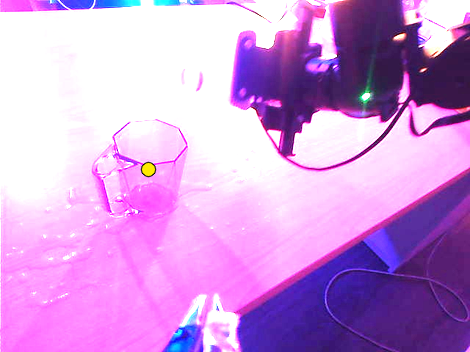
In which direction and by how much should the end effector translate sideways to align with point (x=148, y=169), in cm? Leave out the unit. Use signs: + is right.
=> -9.2
